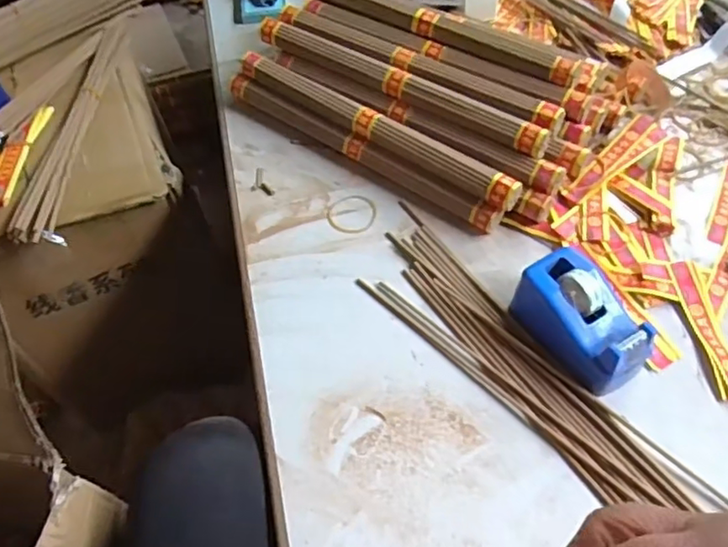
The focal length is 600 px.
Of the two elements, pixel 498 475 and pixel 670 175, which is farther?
pixel 670 175

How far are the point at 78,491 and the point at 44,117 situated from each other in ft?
1.436

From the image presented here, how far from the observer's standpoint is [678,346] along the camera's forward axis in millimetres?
463

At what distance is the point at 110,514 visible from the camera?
18.36 inches

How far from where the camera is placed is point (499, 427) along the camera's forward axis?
0.430 metres

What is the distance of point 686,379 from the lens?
0.449 metres

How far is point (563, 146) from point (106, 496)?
47.3cm

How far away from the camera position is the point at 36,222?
22.96 inches

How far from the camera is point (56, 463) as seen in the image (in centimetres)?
44.0

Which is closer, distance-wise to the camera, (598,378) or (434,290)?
(598,378)

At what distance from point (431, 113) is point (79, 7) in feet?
1.778

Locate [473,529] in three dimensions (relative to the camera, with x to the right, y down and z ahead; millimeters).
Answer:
(71, 166, 392)

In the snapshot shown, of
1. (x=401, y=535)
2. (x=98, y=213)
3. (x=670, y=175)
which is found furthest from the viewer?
(x=98, y=213)

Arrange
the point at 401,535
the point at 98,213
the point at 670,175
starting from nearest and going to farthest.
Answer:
1. the point at 401,535
2. the point at 670,175
3. the point at 98,213

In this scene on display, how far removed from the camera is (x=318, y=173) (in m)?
0.585

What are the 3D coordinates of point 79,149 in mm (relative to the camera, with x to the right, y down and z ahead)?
(-310, -135, 658)

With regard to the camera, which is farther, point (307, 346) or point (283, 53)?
point (283, 53)

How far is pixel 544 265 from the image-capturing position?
0.454 m

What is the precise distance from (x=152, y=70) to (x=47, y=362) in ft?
2.750

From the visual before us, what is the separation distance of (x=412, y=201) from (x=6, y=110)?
0.454m

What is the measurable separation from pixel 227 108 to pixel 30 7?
35.3 cm

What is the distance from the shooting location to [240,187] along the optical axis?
1.887ft

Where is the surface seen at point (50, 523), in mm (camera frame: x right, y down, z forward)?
(-217, 172, 417)
